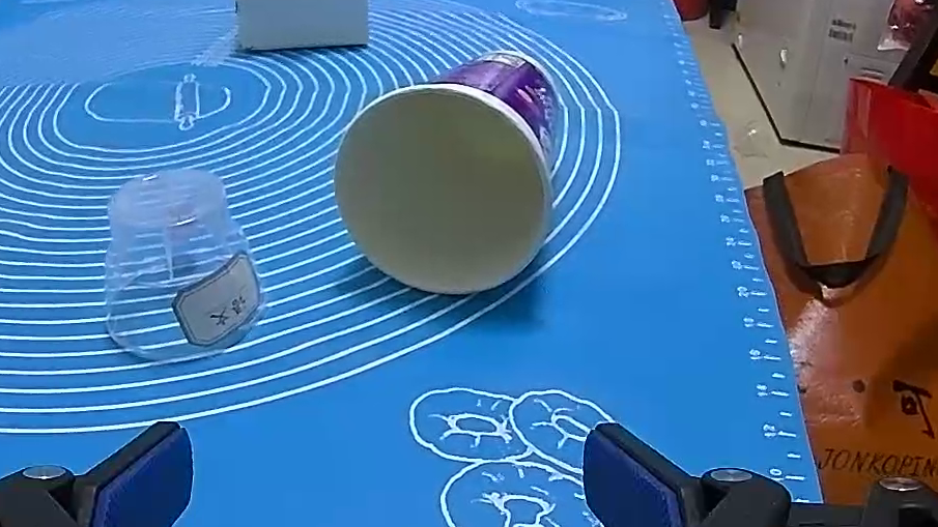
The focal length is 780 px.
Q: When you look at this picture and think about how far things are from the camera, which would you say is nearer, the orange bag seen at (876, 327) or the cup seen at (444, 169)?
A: the cup
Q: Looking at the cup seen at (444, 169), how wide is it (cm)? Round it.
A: about 8 cm
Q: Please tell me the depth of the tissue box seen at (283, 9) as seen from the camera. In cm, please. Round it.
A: about 51 cm
